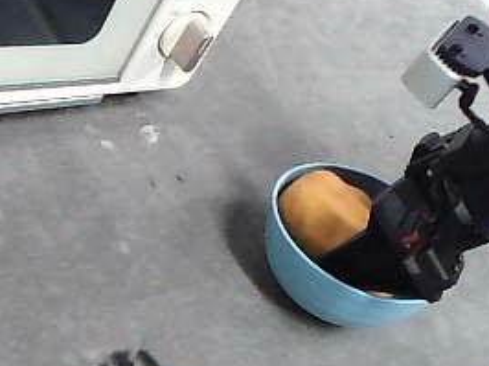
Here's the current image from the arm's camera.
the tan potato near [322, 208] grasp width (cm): 5
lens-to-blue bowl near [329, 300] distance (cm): 49
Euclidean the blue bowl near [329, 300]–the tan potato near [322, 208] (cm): 6
